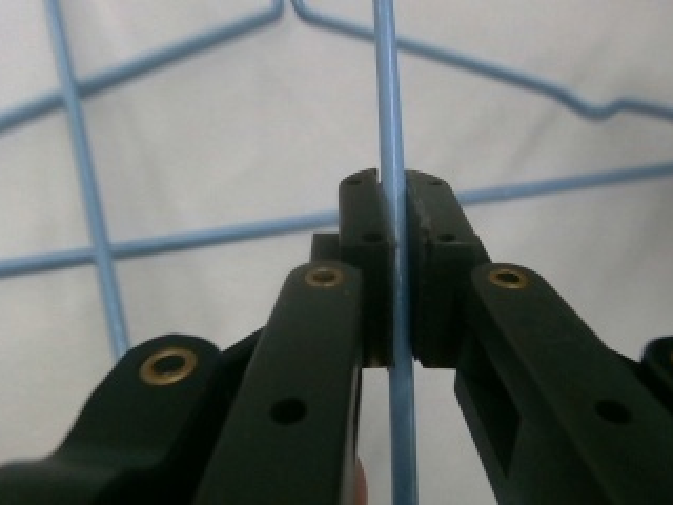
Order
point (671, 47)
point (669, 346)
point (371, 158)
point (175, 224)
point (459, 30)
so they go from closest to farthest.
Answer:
point (669, 346) < point (175, 224) < point (371, 158) < point (459, 30) < point (671, 47)

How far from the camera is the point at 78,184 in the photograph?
16.0 cm

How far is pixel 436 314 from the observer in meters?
0.088

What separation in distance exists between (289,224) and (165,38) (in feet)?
0.307

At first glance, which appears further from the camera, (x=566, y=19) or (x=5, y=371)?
(x=566, y=19)

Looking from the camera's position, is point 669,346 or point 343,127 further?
point 343,127

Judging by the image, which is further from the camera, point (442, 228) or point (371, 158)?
point (371, 158)

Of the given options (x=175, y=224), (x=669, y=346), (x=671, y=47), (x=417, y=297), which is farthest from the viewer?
(x=671, y=47)

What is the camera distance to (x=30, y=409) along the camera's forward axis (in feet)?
0.441

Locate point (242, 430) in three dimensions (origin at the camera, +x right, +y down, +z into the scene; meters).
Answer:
(-0.010, 0.020, 0.051)

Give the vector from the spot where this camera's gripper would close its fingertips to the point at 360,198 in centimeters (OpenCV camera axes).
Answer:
(-0.6, -0.8, -0.3)

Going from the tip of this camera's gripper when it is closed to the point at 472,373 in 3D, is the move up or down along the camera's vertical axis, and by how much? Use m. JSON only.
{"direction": "down", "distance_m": 0.027}

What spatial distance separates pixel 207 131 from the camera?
0.578 ft

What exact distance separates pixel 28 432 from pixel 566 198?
0.211 m

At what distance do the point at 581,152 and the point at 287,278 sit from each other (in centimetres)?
18.2

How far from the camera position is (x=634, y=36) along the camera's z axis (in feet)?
0.786

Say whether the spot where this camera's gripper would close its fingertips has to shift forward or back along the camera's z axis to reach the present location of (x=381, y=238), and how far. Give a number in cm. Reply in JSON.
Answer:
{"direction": "back", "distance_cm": 1.7}

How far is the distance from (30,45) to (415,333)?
18.0 centimetres

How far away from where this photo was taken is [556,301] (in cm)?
7.1

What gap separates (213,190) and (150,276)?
0.123 ft

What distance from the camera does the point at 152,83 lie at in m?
0.179

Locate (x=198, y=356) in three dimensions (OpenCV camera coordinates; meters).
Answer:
(-0.019, 0.015, 0.065)

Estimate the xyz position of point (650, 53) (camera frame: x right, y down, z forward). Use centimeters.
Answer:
(17.1, -10.8, 23.7)

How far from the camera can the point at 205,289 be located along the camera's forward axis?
0.509ft

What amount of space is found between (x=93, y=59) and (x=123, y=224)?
0.069 metres

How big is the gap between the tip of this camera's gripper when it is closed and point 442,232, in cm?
2.2

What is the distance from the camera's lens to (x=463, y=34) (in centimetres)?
21.8
